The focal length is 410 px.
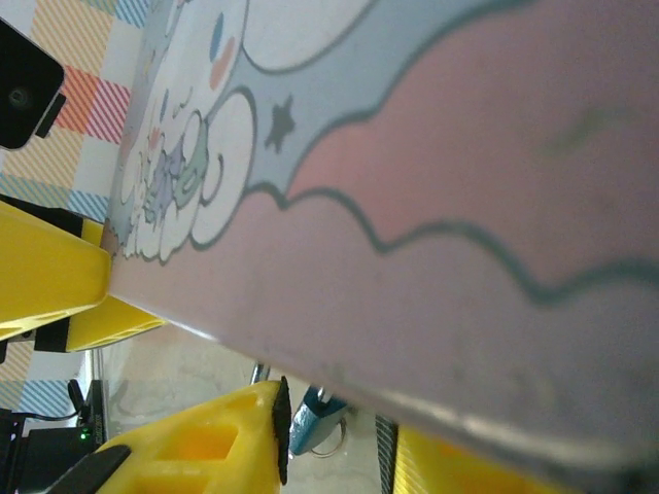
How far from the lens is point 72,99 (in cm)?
59.0

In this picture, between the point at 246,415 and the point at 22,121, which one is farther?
the point at 22,121

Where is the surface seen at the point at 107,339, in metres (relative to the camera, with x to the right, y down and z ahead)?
(-0.094, 0.039, 0.174)

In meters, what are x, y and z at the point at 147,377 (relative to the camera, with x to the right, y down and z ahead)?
(-0.150, 0.109, 0.340)

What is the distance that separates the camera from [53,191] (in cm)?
61.7

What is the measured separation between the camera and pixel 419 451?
6.1 cm

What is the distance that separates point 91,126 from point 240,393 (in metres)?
0.666

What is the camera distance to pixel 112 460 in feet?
0.198

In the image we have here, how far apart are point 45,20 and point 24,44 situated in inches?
20.77

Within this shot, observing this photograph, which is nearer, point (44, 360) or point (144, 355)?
point (144, 355)

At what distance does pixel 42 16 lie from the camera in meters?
0.544

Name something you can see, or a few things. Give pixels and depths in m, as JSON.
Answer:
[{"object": "tiny padlock", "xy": [311, 421], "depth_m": 0.120}]

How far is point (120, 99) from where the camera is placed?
2.035ft

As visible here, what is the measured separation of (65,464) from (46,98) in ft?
1.362

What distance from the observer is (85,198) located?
2.106 feet

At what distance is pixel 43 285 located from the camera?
10.1 cm

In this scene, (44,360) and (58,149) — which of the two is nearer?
(58,149)

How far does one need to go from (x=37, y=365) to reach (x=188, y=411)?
2.609 ft
